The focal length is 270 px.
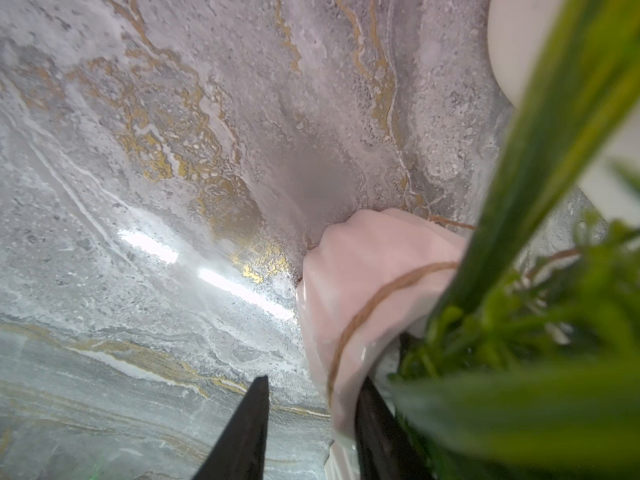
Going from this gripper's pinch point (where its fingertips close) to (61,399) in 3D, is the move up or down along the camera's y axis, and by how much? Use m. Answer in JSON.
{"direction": "down", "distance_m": 0.031}

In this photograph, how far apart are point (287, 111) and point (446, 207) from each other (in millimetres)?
109

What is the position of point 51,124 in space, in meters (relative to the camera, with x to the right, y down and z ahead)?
(-0.109, -0.044, 0.105)

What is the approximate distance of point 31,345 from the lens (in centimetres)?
12.9

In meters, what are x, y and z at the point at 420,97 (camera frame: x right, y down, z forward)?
(0.052, -0.070, 0.142)

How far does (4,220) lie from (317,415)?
0.201 meters

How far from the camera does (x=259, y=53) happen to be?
0.117 meters

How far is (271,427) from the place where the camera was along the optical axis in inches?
7.34

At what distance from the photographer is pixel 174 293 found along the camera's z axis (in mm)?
140

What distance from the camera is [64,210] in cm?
11.5

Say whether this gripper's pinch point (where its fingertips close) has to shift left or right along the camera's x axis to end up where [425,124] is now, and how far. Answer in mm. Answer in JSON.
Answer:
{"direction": "right", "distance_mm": 60}

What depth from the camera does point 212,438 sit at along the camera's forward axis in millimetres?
176

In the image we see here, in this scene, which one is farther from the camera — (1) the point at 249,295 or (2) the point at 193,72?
(1) the point at 249,295

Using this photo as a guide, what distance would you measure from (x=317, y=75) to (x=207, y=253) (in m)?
0.098

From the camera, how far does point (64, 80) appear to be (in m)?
0.102

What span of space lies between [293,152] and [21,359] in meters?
0.166

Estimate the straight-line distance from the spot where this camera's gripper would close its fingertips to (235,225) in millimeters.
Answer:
81

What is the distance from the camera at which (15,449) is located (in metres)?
0.143

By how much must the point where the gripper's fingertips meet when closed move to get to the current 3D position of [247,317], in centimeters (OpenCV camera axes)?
(-4.0, -0.7, 6.0)

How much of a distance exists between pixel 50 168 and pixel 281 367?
151 mm

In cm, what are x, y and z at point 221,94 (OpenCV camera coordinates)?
(-4.4, -6.1, 11.8)

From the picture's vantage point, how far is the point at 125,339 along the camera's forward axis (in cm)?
14.0

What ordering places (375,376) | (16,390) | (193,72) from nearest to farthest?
(375,376), (193,72), (16,390)

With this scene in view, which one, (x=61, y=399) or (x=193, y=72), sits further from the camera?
(x=61, y=399)

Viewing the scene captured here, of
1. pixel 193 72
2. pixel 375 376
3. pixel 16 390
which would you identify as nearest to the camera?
pixel 375 376

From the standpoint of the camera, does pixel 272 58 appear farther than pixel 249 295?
No
